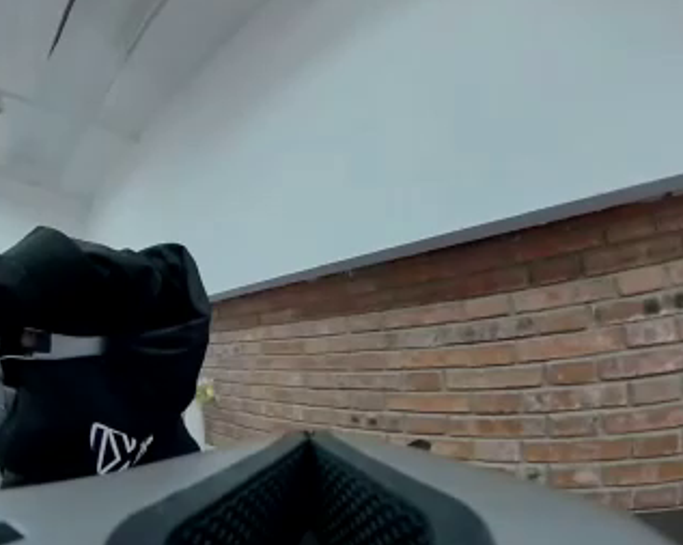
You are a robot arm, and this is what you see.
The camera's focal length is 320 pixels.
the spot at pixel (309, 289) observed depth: 112 cm
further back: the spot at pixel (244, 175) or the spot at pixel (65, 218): The spot at pixel (65, 218)
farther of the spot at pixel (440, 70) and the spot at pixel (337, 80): The spot at pixel (337, 80)
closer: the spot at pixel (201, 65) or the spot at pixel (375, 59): The spot at pixel (375, 59)
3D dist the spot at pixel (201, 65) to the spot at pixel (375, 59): 151 cm
